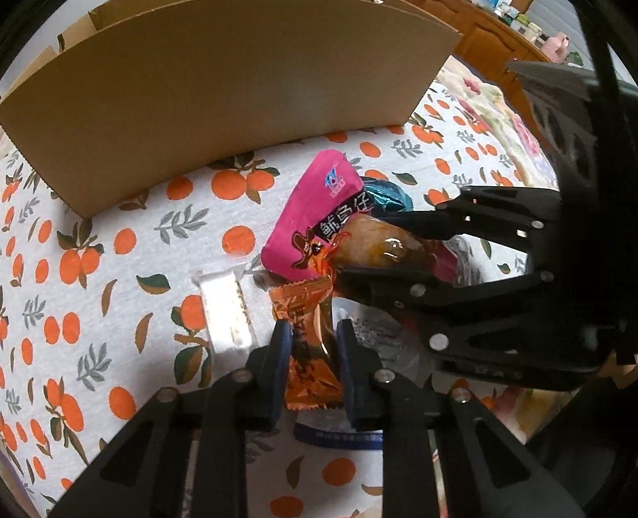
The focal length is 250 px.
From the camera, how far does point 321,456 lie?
0.113 metres

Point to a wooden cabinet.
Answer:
(482, 27)

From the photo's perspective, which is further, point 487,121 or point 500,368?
point 487,121

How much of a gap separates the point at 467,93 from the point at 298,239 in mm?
517

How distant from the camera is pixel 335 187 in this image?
0.449 ft

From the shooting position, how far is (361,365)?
86mm

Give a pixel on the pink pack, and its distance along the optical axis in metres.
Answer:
(318, 212), 0.135 metres

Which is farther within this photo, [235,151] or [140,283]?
[235,151]

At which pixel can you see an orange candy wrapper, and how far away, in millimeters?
[312,340], 111 millimeters

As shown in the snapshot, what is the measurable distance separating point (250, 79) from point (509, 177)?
1.066ft

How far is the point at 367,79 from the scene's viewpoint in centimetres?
14.6

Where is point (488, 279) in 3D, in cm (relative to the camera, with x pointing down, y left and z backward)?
(1.7, -14.7, -18.4)

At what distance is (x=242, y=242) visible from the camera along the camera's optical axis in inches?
5.86

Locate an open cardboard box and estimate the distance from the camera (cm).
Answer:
(219, 93), 10.8 cm

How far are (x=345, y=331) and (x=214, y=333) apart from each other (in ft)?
0.212

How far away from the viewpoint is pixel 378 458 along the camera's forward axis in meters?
0.118

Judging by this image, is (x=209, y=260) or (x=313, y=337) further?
(x=209, y=260)

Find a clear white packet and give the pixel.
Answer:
(227, 311)

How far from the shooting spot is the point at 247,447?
10.7cm

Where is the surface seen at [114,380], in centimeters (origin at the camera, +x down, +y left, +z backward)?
(7.2, 12.1, -10.0)

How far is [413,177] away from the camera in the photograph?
202 millimetres
